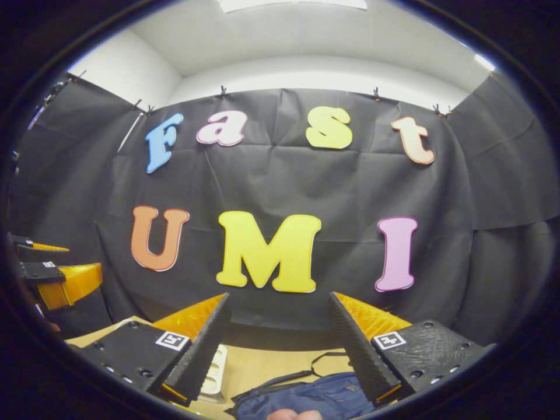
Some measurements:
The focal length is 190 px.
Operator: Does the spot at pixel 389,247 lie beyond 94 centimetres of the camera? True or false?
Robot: False.
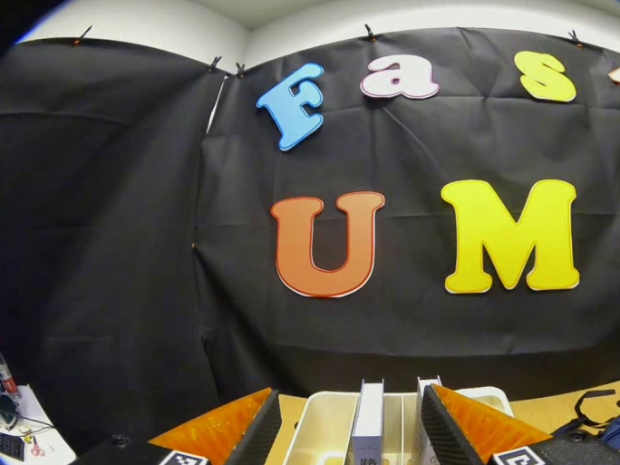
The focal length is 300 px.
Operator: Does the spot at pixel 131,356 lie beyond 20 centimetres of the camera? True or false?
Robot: True.
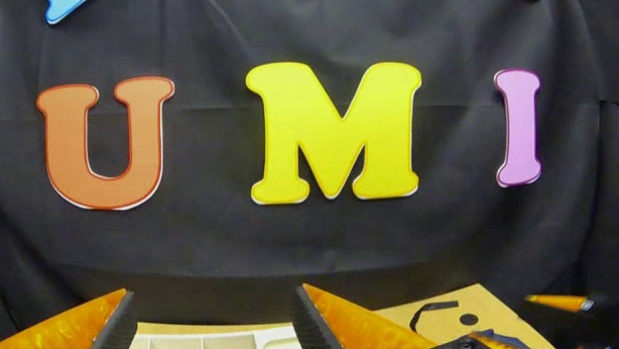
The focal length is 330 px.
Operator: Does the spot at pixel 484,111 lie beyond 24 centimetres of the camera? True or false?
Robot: True.
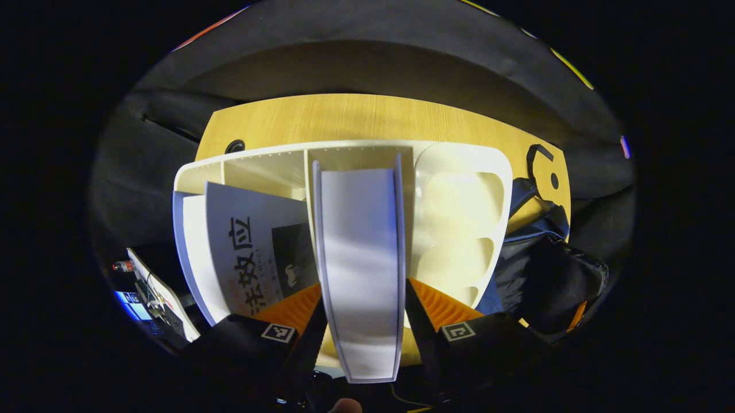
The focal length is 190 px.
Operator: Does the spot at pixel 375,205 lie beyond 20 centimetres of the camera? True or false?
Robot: False.
